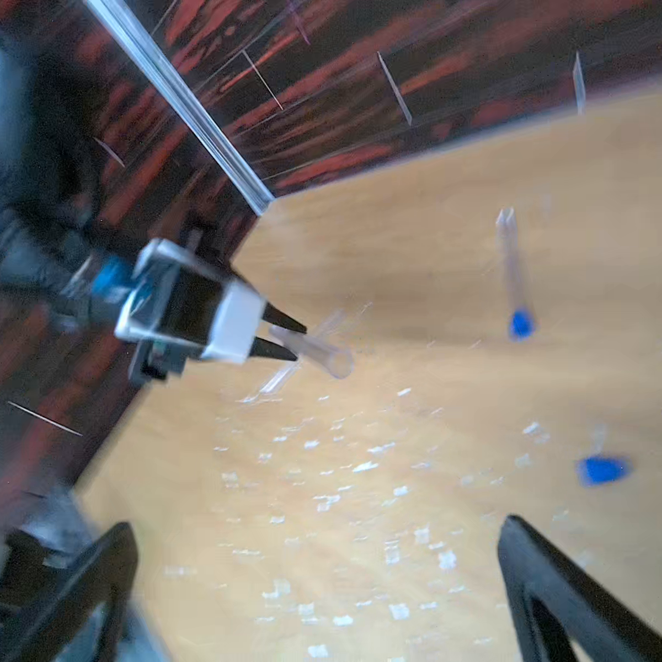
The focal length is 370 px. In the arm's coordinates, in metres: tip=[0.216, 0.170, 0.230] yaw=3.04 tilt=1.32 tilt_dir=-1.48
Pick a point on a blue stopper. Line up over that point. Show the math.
Blue stopper: at (599, 470)
Spot straight below the gripper: (529, 652)
Error right in the picture: about 0.077 m
Error up in the picture: about 0.083 m
Picture right, in the arm's axes = (cos(yaw), sin(yaw)) = (cos(3.04), sin(3.04)) = (-0.995, 0.101)
Picture up, in the arm's axes = (-sin(yaw), cos(yaw)) = (-0.101, -0.995)
Move = error right * picture right + error up * picture up = 0.077 * (-0.995, 0.101) + 0.083 * (-0.101, -0.995) = (-0.085, -0.075) m
Target = tip + move = (0.216, 0.170) + (-0.085, -0.075) = (0.131, 0.095) m
Length of the move = sqrt((-0.085)^2 + (-0.075)^2) = 0.113 m
Lined up already (within 0.02 m)? 0.113 >= 0.02, so no
